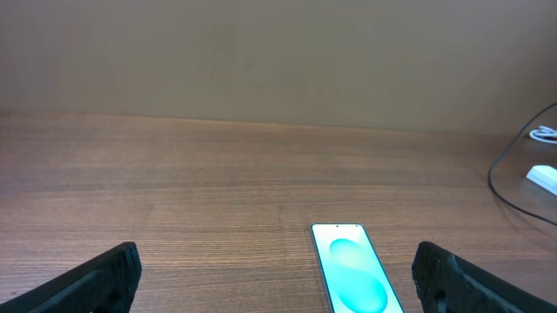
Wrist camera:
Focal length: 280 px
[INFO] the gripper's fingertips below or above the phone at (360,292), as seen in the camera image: above
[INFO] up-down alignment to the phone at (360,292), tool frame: 17.5 cm down
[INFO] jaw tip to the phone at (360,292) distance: 23.0 cm
